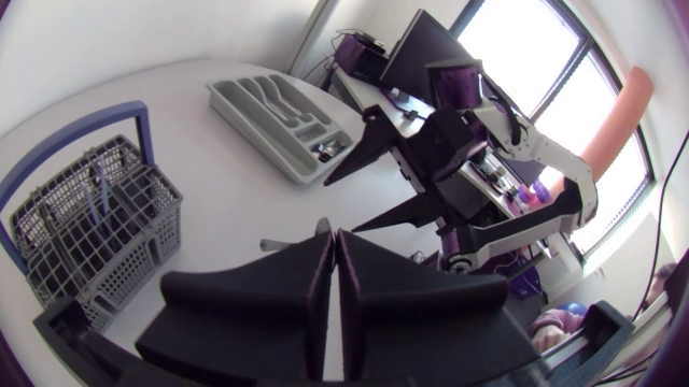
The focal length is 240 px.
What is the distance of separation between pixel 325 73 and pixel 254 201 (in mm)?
1233

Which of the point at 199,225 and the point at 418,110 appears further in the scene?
the point at 418,110

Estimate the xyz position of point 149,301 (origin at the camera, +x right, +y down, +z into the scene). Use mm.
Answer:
(-245, 167, 221)

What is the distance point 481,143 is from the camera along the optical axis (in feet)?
0.846

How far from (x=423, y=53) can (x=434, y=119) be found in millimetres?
1157

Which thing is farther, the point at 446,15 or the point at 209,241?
the point at 446,15

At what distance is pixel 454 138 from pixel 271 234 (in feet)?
1.075

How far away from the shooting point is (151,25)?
1.439ft

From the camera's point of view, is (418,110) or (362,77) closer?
(362,77)

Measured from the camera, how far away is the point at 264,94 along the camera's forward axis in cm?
63.9

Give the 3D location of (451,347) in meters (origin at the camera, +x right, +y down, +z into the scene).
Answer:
(0.020, 0.030, 0.031)

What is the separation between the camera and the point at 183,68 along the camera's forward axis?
0.611 metres

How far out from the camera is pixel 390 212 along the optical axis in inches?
9.14

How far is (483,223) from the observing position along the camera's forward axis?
69.34 inches

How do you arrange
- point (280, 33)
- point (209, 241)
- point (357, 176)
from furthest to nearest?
point (280, 33) > point (357, 176) > point (209, 241)

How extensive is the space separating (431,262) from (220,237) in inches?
15.43

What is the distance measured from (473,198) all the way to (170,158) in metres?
2.418

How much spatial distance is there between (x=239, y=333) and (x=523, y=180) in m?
2.065

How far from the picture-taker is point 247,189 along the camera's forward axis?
44.2cm

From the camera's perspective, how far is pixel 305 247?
7.7 centimetres

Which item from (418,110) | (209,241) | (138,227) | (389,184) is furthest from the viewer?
(418,110)

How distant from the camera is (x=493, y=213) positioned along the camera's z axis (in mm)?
1692

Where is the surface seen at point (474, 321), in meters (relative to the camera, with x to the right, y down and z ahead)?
(0.028, 0.029, 0.036)
